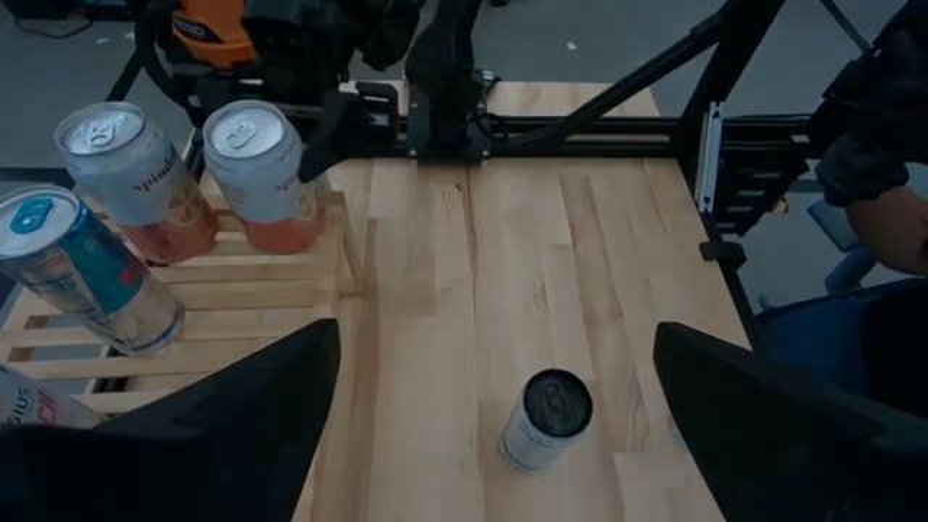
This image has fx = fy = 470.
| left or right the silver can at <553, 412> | right |
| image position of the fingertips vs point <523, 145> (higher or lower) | lower |
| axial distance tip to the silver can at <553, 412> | 0.20 m |
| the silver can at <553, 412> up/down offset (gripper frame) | 0.17 m down |
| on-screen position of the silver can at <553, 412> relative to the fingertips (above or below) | below |
